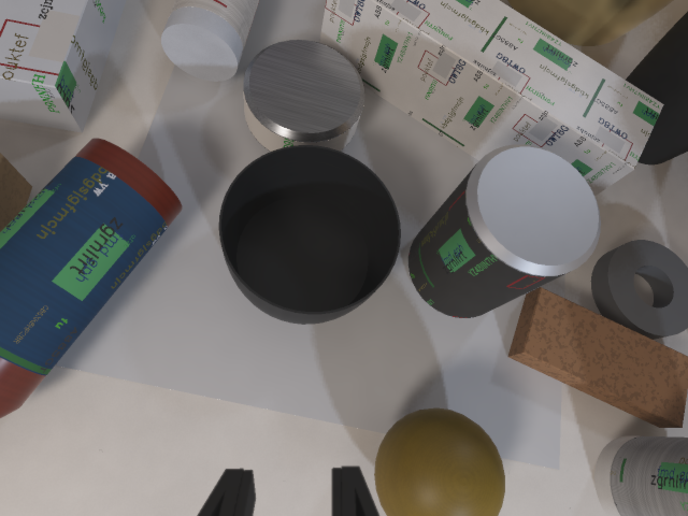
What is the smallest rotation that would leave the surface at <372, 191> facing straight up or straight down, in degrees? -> About 88 deg.
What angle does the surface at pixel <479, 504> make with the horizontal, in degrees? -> About 23 deg.
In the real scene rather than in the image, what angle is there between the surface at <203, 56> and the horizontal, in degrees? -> About 90 deg.
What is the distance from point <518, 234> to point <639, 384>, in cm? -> About 17cm.
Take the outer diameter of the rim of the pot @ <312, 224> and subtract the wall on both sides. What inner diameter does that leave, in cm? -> About 10cm.
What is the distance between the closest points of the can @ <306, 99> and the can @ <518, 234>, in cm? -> About 8cm.
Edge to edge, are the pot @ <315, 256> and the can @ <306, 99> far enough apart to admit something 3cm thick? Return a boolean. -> False
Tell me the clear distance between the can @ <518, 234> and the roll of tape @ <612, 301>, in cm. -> About 7cm.
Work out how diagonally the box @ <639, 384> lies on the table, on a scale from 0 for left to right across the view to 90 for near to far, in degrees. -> About 23 deg.
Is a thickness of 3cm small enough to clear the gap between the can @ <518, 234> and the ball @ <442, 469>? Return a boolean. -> True
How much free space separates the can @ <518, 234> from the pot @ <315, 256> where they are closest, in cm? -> About 2cm.
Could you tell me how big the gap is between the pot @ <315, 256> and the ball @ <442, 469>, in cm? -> About 7cm.
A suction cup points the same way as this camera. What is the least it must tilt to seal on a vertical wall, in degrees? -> About 69 deg.
